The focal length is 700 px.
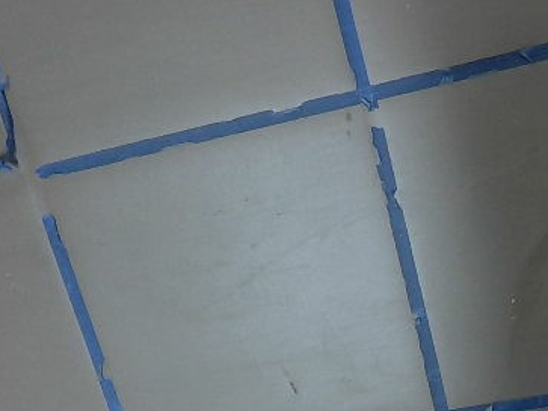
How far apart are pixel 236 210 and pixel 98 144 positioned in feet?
0.339

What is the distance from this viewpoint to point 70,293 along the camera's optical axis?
0.529 metres

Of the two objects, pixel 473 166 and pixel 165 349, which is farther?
pixel 165 349

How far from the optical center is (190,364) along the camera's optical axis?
1.723ft

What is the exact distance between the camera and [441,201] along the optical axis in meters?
0.458

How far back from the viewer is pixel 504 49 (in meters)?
0.427

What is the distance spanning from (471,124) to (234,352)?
0.770 ft

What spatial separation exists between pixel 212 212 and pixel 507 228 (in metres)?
0.202

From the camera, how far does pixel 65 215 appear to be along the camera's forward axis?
0.514m

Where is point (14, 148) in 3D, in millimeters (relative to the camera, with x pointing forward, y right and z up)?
(509, -177, 39)

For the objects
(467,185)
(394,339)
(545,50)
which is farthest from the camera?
(394,339)

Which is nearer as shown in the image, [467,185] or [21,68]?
[467,185]

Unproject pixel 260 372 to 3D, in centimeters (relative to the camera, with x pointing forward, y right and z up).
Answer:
(51.6, -1.0, -12.2)

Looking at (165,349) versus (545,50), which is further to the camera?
(165,349)

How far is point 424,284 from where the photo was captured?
0.475 metres

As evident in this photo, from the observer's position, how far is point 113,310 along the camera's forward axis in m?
0.525

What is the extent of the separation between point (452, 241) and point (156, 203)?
0.205m

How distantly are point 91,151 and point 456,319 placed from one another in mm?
277

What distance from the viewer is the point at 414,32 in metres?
0.436

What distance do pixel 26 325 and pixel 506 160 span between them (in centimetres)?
36.6

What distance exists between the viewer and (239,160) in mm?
479

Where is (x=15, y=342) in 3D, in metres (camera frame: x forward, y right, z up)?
(0.548, -0.191, -0.102)

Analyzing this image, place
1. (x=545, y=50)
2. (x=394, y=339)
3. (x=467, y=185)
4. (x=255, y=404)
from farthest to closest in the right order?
1. (x=255, y=404)
2. (x=394, y=339)
3. (x=467, y=185)
4. (x=545, y=50)
